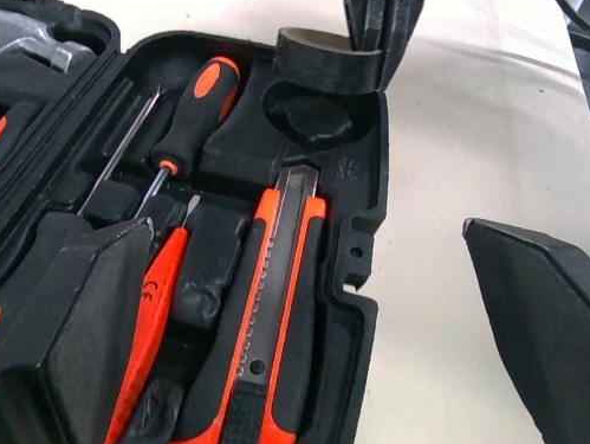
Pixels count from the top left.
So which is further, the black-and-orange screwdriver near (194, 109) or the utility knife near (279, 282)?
the black-and-orange screwdriver
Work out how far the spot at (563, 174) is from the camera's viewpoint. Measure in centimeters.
25.2 centimeters
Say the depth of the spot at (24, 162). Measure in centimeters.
18.2 centimeters
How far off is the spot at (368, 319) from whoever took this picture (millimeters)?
159 millimeters
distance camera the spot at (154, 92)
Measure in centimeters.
23.3 centimeters
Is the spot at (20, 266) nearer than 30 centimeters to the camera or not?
yes
